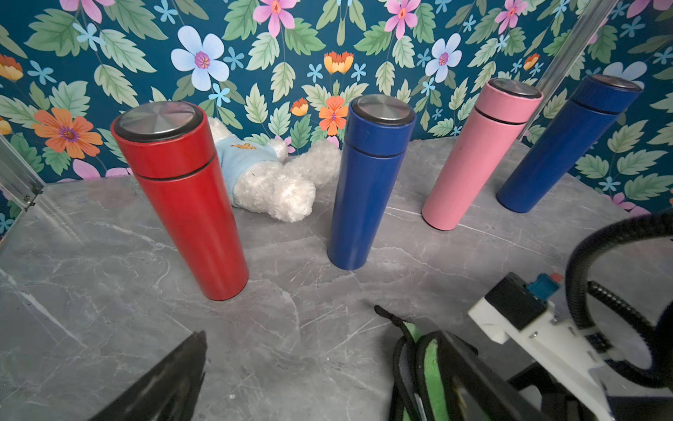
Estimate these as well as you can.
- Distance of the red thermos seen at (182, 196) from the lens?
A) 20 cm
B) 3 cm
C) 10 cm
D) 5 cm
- A) 20 cm
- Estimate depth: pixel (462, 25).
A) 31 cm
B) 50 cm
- B) 50 cm
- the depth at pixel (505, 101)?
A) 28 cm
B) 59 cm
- A) 28 cm
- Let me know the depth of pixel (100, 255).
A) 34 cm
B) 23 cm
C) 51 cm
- A) 34 cm
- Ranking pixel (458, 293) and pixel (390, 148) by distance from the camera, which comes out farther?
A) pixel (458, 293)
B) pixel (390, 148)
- A) pixel (458, 293)
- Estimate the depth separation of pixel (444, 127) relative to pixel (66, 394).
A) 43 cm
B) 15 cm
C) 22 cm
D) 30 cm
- A) 43 cm
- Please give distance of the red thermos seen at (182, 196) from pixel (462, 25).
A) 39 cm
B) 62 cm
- B) 62 cm
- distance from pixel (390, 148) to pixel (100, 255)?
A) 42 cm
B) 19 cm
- A) 42 cm
